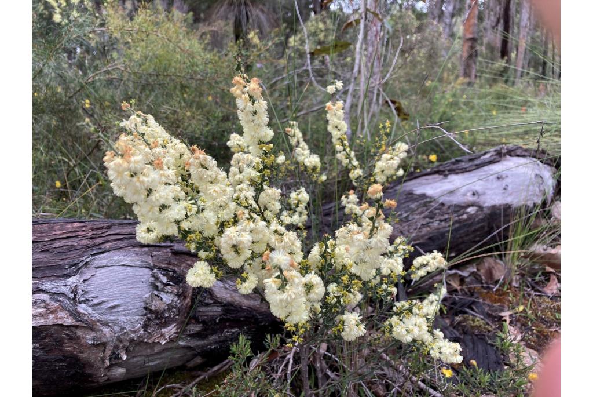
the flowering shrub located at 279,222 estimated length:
50.0 cm.
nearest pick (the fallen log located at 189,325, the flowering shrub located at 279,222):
The flowering shrub.
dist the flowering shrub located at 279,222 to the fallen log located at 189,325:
24.8 cm.
